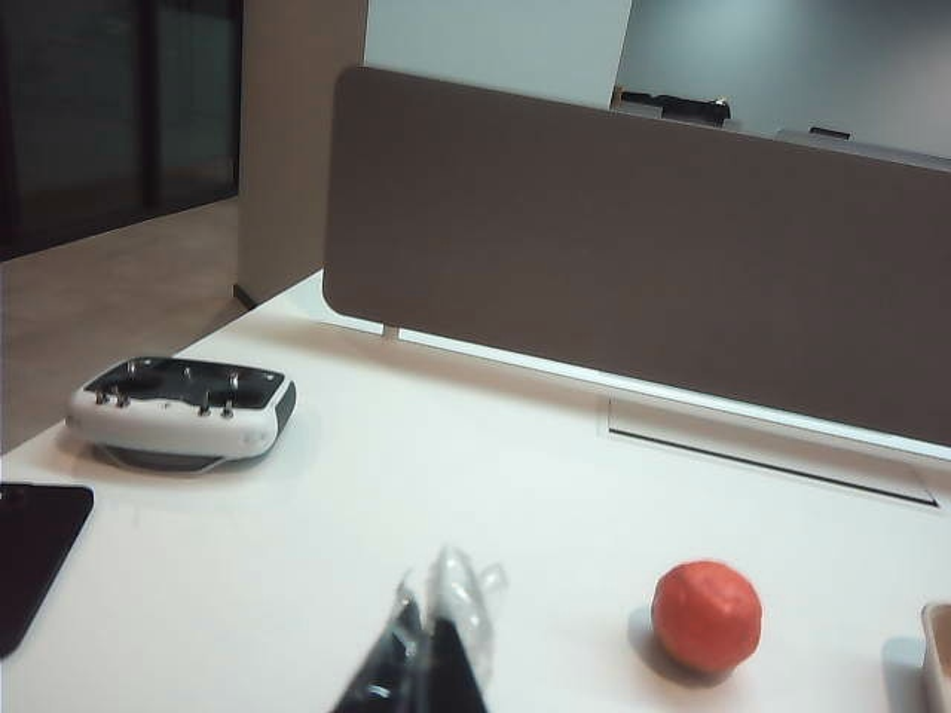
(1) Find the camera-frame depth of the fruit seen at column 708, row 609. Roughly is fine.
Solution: about 18 in
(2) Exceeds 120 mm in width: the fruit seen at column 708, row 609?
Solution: nope
